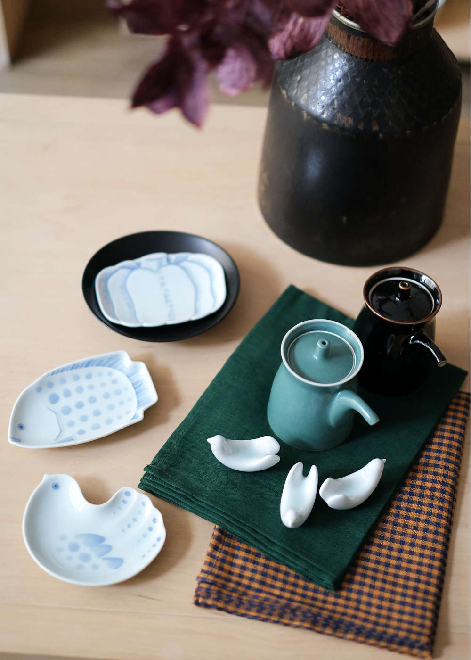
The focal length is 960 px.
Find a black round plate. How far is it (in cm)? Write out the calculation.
Position in the image: (159, 245)
Edge pixels: (84, 270), (237, 289)
Apparent size = sqrt((237 - 84)^2 + (289 - 270)^2) = 154 px
True size ≈ 14.0 cm
Depth = focal length * true size / apparent size = 960 * 14.0 / 154 = 87.3 cm
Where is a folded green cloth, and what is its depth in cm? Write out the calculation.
Position in the image: (263, 489)
Edge pixels: (142, 483), (442, 412)
Apparent size = sqrt((442 - 142)^2 + (483 - 412)^2) = 308 px
True size ≈ 23.7 cm
Depth = focal length * true size / apparent size = 960 * 23.7 / 308 = 73.9 cm
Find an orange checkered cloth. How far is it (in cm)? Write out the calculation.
Position in the image: (375, 574)
Edge pixels: (200, 606), (452, 515)
Apparent size = sqrt((452 - 200)^2 + (606 - 515)^2) = 268 px
True size ≈ 19.1 cm
Depth = focal length * true size / apparent size = 960 * 19.1 / 268 = 68.4 cm
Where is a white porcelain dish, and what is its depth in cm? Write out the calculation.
Position in the image: (82, 402)
Edge pixels: (8, 431), (149, 377)
Apparent size = sqrt((149 - 8)^2 + (431 - 377)^2) = 151 px
True size ≈ 12.1 cm
Depth = focal length * true size / apparent size = 960 * 12.1 / 151 = 76.9 cm
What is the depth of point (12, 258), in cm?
87.2
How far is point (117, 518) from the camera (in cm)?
70.5
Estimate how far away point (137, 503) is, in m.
0.713
